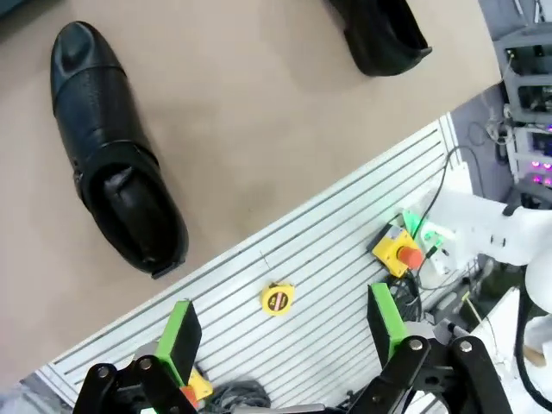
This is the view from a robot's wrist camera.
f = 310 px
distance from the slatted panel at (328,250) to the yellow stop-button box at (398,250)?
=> 0.139 metres
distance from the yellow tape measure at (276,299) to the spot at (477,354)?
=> 0.485 metres
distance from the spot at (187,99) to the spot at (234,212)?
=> 0.140 metres
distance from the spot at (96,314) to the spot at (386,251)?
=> 0.503 metres
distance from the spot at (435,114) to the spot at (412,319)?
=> 0.494 metres
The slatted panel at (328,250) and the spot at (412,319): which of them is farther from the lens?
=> the spot at (412,319)
